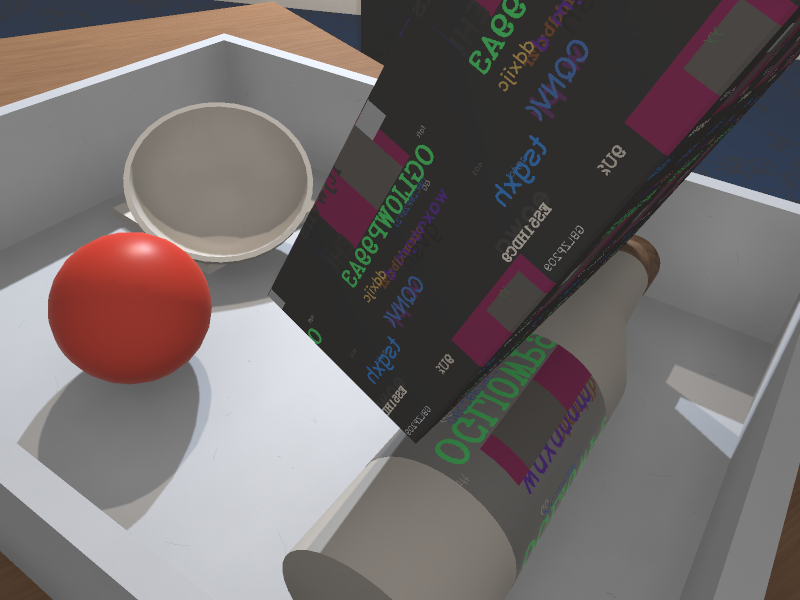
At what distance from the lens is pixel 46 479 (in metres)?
0.182

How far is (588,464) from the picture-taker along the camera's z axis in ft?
0.927

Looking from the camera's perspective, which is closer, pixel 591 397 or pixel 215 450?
pixel 591 397

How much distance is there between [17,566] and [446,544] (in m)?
0.160

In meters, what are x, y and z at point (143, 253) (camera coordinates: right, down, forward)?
(-0.105, -0.019, 0.277)

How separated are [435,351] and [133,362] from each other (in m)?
0.162

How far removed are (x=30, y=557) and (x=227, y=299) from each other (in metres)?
0.167

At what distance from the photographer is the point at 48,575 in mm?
212

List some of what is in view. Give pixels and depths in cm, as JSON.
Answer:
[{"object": "bottle", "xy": [482, 463], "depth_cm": 20.8}]

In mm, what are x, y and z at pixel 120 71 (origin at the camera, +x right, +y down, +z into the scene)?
(-169, -138, 409)

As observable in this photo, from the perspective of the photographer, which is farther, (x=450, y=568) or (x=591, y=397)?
(x=591, y=397)

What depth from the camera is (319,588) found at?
19.8 cm

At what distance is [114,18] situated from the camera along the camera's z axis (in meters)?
3.079

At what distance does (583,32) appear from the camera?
4.76 inches

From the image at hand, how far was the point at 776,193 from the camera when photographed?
203.6 cm

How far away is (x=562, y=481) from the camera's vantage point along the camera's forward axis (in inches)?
8.94

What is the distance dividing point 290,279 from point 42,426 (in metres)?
0.172

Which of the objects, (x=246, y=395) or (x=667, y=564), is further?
(x=246, y=395)
